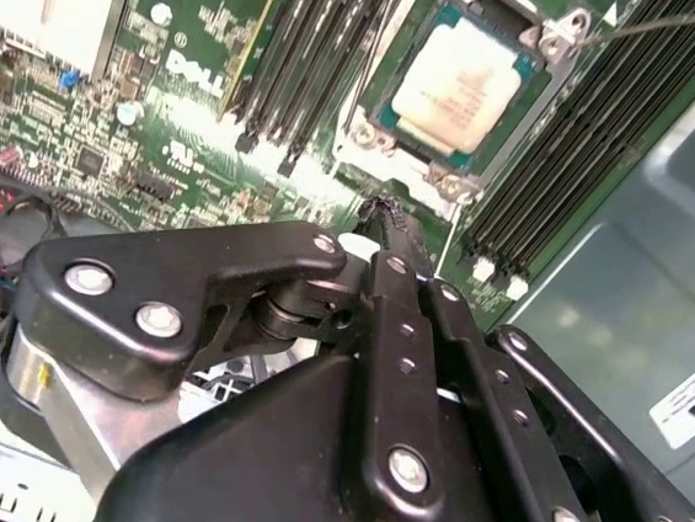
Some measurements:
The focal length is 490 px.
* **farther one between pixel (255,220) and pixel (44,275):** Pixel (255,220)
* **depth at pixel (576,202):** 23 cm
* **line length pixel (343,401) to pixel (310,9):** 17 cm
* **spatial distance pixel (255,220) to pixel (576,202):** 16 cm
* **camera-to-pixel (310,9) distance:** 20 cm
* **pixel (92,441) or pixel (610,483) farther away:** Pixel (610,483)
